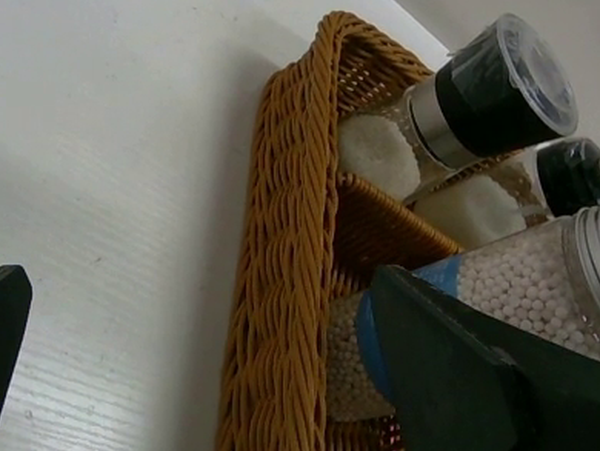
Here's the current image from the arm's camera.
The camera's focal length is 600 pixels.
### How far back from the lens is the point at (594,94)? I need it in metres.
0.688 metres.

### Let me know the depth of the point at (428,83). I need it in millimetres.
302 millimetres.

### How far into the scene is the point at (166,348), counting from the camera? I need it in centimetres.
25.4 centimetres.

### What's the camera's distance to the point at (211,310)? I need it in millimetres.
279 millimetres.

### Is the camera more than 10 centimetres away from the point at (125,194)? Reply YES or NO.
YES.

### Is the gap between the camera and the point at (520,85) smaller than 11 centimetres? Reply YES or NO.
NO.

